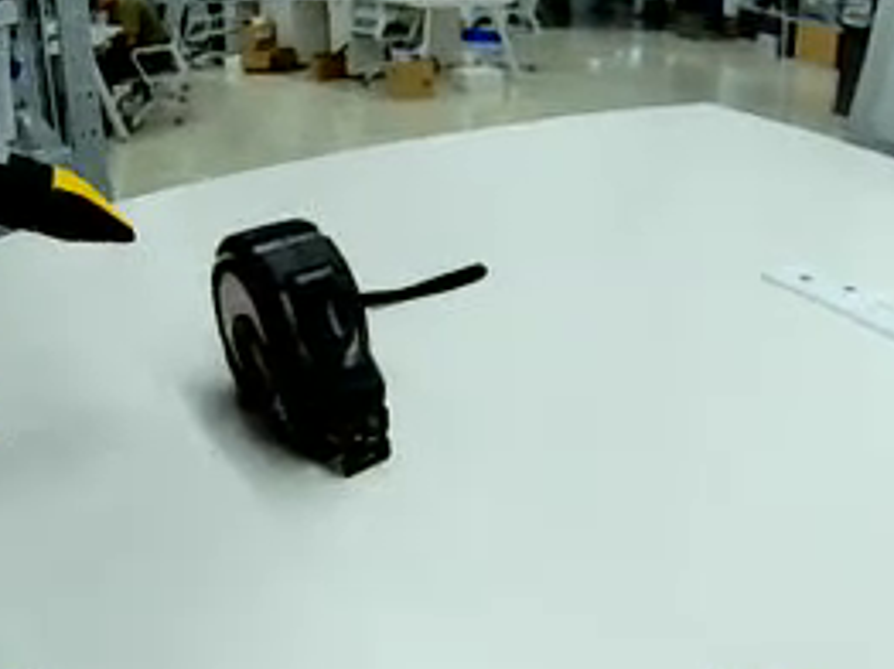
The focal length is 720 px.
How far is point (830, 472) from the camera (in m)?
0.27
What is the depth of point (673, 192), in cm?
59.7
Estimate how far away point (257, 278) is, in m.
0.29
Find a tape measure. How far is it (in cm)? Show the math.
Pixel: (305, 343)
Opposite edges: (298, 453), (348, 269)
Size in the image = √((348 − 298)² + (453 − 269)²) = 191 px
Actual size ≈ 8.1 cm
Distance from the camera = focal length × actual size / size in the image = 720 × 8.1 / 191 = 30.5 cm
